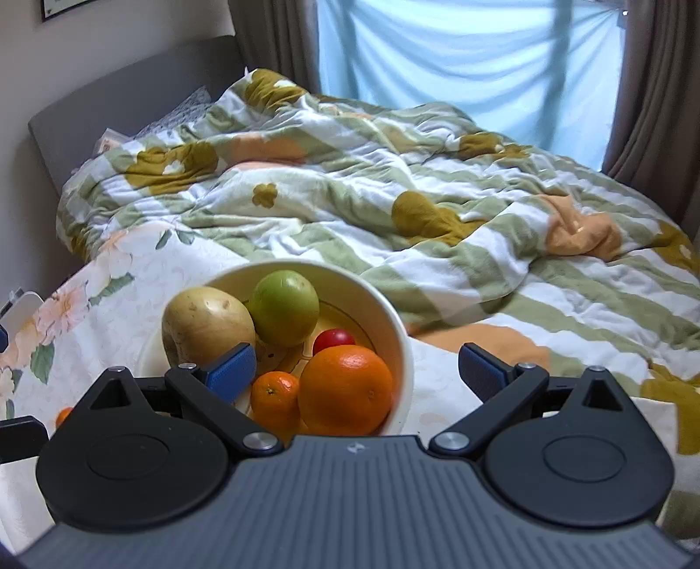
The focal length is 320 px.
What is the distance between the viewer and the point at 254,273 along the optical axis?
0.258 metres

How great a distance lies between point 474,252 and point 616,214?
465 millimetres

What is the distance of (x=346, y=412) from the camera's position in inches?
6.22

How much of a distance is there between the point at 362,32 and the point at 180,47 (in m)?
0.804

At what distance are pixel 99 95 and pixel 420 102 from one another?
4.288ft

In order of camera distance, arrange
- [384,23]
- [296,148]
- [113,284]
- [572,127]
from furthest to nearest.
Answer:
[384,23], [572,127], [296,148], [113,284]

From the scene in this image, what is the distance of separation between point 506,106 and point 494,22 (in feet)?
1.125

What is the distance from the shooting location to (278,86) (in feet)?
3.016

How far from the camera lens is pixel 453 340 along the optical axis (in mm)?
407

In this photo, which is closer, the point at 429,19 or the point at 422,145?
the point at 422,145

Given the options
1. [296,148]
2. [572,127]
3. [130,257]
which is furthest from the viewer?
[572,127]

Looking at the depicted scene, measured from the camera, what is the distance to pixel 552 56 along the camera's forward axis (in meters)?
0.813

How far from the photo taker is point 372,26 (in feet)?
3.610

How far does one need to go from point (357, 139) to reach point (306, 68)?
0.729 metres

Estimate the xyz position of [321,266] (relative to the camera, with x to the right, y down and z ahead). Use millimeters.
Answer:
(-25, -2, 253)

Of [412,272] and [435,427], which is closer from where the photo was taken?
[435,427]

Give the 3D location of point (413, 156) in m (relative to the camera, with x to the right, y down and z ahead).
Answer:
(0.161, -0.303, 0.828)

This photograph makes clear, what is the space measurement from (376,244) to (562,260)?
0.369 meters

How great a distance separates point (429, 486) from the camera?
0.045 metres

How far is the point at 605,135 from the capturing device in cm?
87.3

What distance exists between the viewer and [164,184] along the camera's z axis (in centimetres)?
81.6

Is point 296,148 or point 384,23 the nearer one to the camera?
point 296,148

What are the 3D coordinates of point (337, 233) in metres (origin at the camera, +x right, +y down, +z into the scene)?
(-0.031, -0.068, 0.619)
